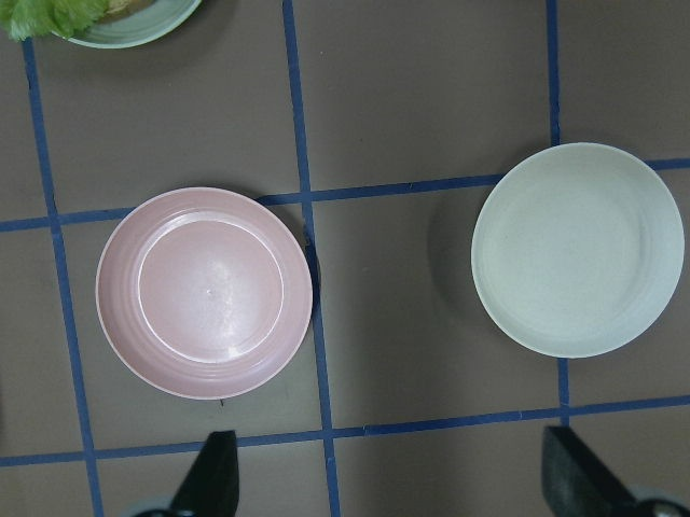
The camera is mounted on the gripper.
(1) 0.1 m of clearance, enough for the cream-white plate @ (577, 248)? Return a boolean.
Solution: False
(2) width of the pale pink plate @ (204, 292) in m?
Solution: 0.204 m
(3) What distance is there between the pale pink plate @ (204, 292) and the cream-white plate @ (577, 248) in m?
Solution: 0.367 m
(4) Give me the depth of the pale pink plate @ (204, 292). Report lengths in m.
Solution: 0.490 m
